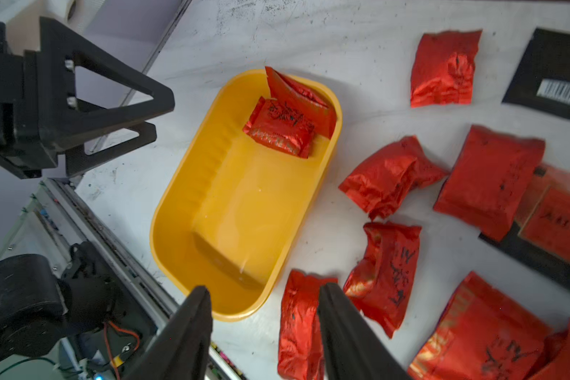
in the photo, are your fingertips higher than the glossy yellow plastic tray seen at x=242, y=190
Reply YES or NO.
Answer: NO.
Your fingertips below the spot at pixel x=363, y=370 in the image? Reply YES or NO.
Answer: NO.
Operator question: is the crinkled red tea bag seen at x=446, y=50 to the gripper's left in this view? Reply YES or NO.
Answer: NO.
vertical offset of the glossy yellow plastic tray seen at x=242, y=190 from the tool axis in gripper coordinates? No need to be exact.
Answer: Shift 9cm down.
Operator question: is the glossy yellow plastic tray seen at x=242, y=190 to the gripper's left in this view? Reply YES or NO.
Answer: YES.
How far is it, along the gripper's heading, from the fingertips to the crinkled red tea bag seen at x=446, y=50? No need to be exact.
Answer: Still 21cm.
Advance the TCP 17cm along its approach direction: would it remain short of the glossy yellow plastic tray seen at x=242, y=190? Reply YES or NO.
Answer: YES.
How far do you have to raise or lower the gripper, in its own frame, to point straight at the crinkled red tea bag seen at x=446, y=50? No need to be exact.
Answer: Move 7cm up.
